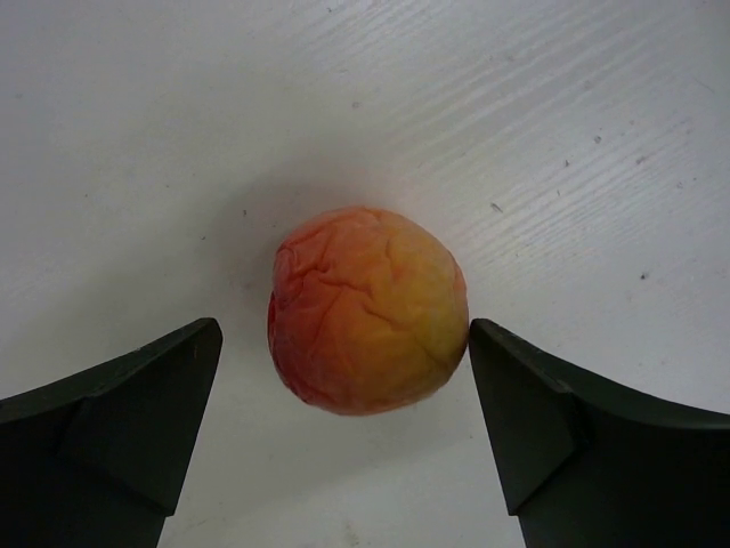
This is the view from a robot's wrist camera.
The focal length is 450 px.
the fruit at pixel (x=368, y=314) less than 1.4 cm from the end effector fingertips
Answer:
Nope.
